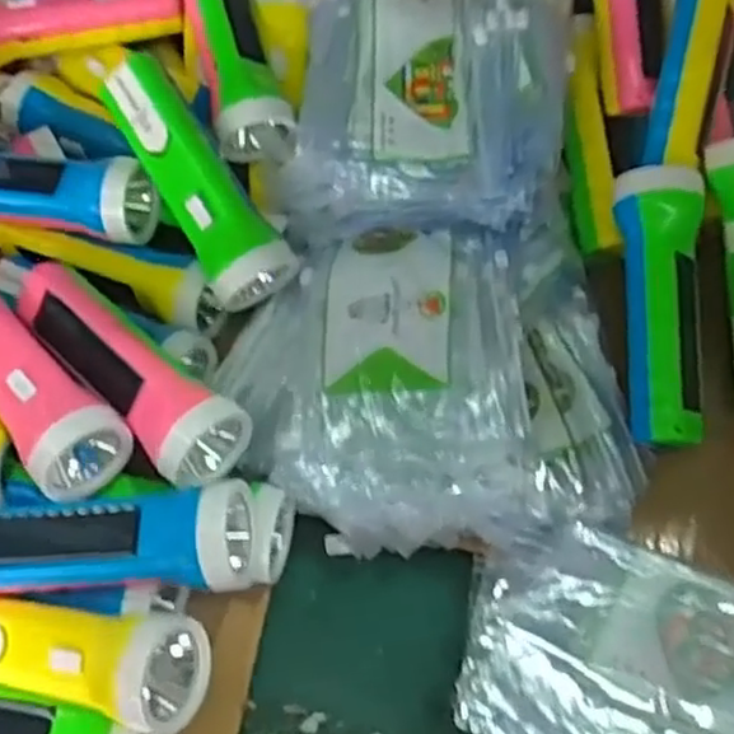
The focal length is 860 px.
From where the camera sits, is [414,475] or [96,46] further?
[96,46]

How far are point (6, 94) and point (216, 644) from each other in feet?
1.361

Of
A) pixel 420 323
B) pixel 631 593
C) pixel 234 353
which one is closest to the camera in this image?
pixel 631 593

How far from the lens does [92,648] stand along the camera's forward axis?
0.421 metres

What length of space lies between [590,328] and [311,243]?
0.180 metres

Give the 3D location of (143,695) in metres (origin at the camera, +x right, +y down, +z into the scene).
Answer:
(-0.105, 0.154, 0.407)

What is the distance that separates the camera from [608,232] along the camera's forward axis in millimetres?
547

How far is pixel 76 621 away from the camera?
1.426 ft

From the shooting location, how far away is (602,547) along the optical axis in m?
0.451

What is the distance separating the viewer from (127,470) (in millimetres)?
484

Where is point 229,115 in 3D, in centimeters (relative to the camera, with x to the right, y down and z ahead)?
(-8.6, -15.9, 53.8)

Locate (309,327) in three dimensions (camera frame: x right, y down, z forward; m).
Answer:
(-0.034, -0.023, 0.504)

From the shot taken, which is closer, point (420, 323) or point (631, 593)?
point (631, 593)

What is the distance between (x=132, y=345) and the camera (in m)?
0.480

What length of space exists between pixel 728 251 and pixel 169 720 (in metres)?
0.407

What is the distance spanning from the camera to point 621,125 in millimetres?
576

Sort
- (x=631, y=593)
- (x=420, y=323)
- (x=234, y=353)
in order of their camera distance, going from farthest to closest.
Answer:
(x=234, y=353)
(x=420, y=323)
(x=631, y=593)

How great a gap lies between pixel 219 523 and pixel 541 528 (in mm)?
177

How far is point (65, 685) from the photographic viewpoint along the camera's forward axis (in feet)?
1.392

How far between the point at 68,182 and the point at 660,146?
36.6 centimetres

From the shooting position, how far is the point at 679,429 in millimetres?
490

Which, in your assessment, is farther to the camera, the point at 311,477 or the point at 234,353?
the point at 234,353

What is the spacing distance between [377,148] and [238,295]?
0.401ft
